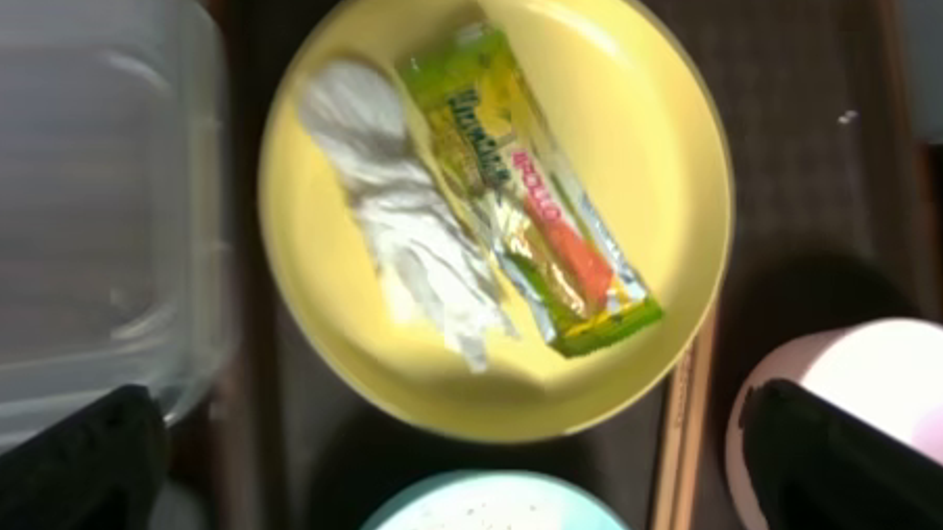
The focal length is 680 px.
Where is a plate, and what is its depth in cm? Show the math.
Pixel: (614, 76)
Endpoints: (259, 195), (731, 195)
Apparent span = 731 - 259 = 472 px
True span ~ 18.5 cm
Depth = focal length * true span / apparent span = 680 * 18.5 / 472 = 26.7 cm
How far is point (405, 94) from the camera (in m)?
0.259
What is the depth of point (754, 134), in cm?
31.0
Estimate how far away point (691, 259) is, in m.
0.277
